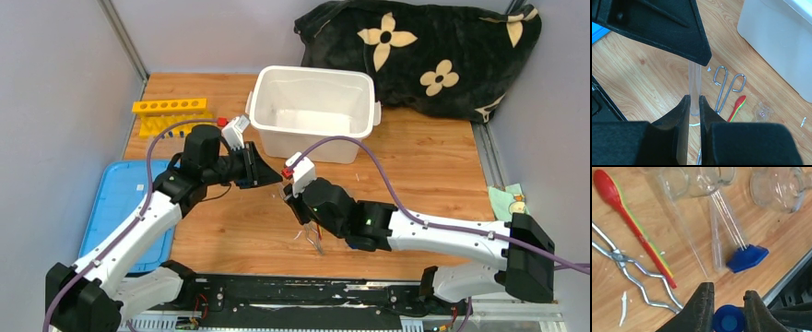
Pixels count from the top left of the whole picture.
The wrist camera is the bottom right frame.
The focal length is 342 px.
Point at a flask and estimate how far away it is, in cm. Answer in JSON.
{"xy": [780, 184], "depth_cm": 44.5}
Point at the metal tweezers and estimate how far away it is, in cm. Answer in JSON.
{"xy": [618, 256], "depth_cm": 32.6}
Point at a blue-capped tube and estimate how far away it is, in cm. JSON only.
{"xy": [727, 321], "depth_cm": 13.0}
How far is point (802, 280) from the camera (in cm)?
56.4
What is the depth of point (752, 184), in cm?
47.5
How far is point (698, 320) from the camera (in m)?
0.102
